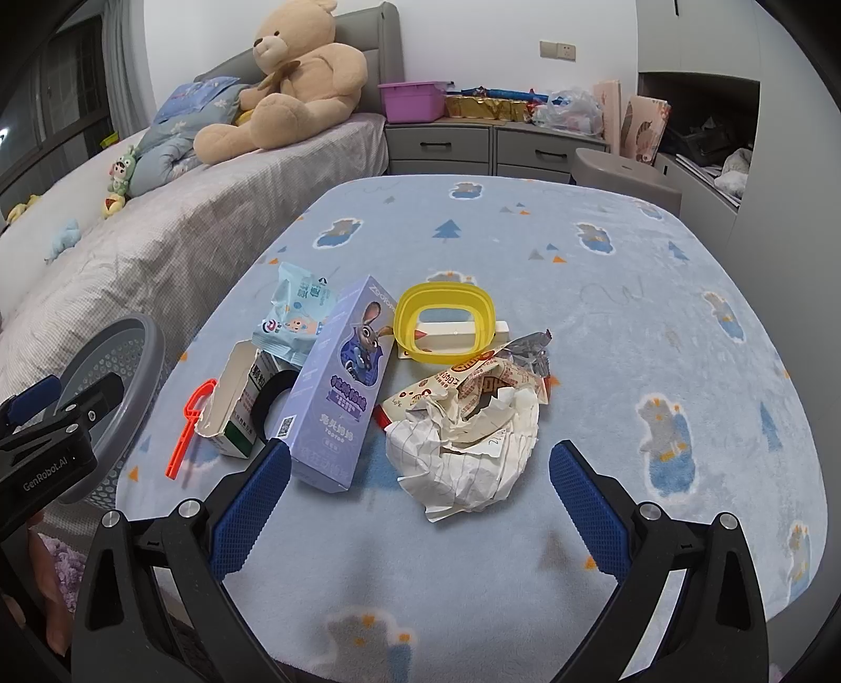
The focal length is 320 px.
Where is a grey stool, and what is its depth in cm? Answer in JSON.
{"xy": [594, 169], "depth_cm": 57.6}
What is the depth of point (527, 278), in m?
0.310
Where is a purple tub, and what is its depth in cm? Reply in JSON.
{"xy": [407, 103], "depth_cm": 103.0}
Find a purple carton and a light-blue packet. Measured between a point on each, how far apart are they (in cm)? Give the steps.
Purple carton: pixel (328, 409), depth ≈ 17.3 cm
Light-blue packet: pixel (302, 302), depth ≈ 24.3 cm
Offset across the image ≈ 8.3 cm
Depth offset = 24.3 − 17.3 = 7.0 cm
Total distance = √(offset across the image² + depth offset²) = √(8.3² + 7.0²) = 10.9 cm
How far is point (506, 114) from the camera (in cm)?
111.2
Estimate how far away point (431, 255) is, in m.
0.349
